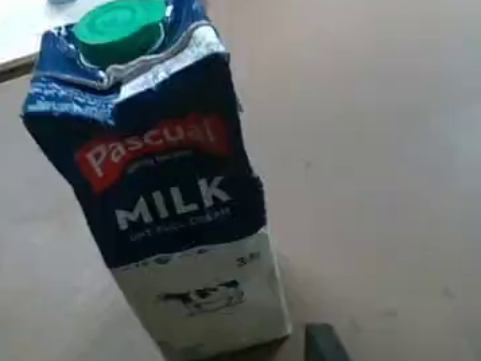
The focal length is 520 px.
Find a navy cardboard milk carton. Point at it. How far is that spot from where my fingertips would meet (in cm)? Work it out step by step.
Where the fingertips would meet: at (155, 329), depth ≈ 15.6 cm
Navy cardboard milk carton: at (132, 113), depth ≈ 16.3 cm
Ahead = object depth - fingertip depth = 16.3 - 15.6 = 0.7 cm
Right of the fingertips ≈ -0.7 cm
Down from the fingertips ≈ -6.5 cm
Straight-line distance = sqrt(ahead^2 + right^2 + down^2) = sqrt(0.7^2 + (-0.7)^2 + (-6.5)^2) = 6.6 cm
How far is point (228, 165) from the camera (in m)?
0.188
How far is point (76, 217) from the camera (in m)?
0.382
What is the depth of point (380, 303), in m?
0.294
